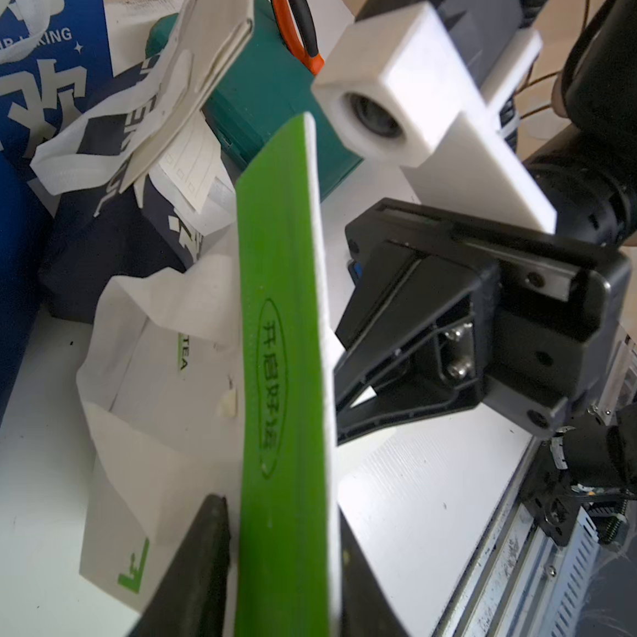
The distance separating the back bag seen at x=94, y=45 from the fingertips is 13.1 in.
